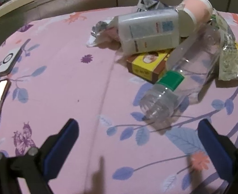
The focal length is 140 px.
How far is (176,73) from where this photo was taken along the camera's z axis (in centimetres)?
16.1

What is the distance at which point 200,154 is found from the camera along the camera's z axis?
0.15m

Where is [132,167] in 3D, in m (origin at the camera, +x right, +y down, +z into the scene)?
(0.014, 0.085, 0.158)

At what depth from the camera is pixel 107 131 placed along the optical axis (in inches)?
7.37

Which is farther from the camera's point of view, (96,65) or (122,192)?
(96,65)

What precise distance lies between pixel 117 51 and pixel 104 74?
64mm

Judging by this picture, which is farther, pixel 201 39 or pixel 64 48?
pixel 64 48

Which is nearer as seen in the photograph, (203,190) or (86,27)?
(203,190)

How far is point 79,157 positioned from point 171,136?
122 mm

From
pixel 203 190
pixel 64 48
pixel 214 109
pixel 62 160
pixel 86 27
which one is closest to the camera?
pixel 62 160

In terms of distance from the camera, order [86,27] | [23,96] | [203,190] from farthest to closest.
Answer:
1. [86,27]
2. [23,96]
3. [203,190]

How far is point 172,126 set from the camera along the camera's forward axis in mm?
178

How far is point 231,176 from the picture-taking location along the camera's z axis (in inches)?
2.00

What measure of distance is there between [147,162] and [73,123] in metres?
0.10

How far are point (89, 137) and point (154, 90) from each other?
0.341 ft

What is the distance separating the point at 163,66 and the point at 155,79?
0.02m

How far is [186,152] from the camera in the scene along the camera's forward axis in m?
0.16

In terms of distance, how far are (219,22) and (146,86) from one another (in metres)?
0.17

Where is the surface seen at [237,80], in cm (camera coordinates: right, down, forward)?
(21.3, -2.4, 19.3)

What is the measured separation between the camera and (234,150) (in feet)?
0.20

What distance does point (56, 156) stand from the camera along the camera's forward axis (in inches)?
3.09

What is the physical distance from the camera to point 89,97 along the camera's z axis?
0.727 ft

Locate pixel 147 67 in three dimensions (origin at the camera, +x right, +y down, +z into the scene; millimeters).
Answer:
(42, -44, 207)
